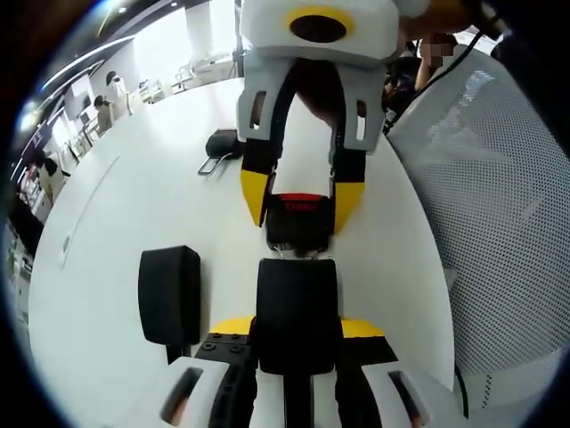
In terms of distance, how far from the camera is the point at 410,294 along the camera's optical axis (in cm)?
12.5

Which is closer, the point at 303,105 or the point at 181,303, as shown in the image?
the point at 181,303

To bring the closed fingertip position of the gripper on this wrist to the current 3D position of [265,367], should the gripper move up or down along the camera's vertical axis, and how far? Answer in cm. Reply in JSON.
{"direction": "down", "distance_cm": 1.8}

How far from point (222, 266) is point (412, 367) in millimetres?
174

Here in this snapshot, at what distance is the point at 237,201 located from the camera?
17.7 cm

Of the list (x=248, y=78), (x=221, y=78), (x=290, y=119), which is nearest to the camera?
(x=248, y=78)

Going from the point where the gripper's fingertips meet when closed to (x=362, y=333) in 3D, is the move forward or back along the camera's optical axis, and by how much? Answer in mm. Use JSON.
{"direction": "back", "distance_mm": 37}

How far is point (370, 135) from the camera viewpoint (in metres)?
0.107

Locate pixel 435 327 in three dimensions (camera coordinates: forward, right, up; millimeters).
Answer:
(107, 118, -84)

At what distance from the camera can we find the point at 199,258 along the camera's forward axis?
0.136 metres

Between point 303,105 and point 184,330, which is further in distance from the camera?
point 303,105

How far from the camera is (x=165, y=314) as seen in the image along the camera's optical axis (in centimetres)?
9.7

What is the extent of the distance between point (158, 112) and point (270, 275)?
63.2 centimetres

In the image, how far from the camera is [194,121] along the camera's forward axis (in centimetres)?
30.0

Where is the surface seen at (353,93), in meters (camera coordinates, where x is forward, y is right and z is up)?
(0.094, 0.038, 0.086)

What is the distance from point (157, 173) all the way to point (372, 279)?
0.295 metres

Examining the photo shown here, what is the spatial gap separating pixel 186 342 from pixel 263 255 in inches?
3.53

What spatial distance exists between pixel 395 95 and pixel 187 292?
1.093m

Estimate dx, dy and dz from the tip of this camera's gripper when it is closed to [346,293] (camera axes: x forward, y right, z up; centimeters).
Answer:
(1.3, 3.5, 1.0)

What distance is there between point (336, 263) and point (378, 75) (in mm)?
141

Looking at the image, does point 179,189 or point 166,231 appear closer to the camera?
point 166,231

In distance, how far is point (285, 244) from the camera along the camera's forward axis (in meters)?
0.138

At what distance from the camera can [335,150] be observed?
0.114 metres

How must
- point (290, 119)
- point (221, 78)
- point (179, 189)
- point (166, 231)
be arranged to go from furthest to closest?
point (221, 78)
point (290, 119)
point (179, 189)
point (166, 231)

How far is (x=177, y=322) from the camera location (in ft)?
0.317

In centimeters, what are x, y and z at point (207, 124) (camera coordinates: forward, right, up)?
(28.3, -15.8, 18.9)

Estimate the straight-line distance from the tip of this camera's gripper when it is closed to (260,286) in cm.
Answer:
3.6
